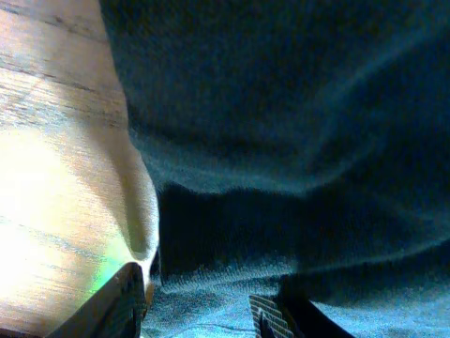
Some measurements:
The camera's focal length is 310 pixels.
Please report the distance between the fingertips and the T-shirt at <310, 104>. 66 millimeters from the fingertips.
